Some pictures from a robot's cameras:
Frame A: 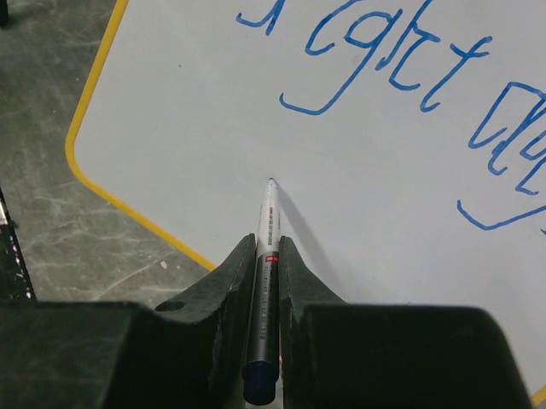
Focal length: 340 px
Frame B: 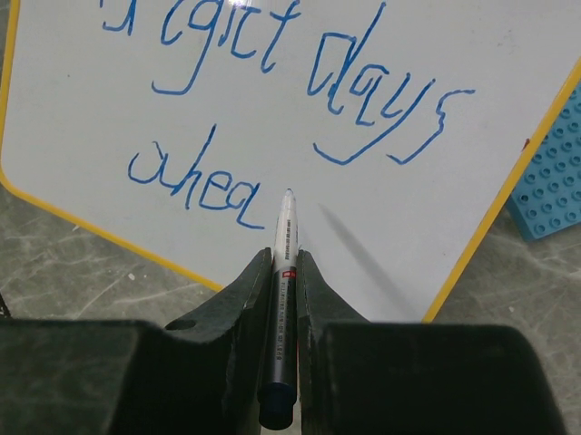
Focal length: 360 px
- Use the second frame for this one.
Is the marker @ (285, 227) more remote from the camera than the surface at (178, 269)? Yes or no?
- no
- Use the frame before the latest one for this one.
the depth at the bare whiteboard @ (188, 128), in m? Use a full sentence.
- As far as I can tell, the bare whiteboard @ (188, 128) is 0.206 m from the camera.
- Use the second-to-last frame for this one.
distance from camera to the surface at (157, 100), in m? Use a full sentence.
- The depth of the surface at (157, 100) is 0.205 m.
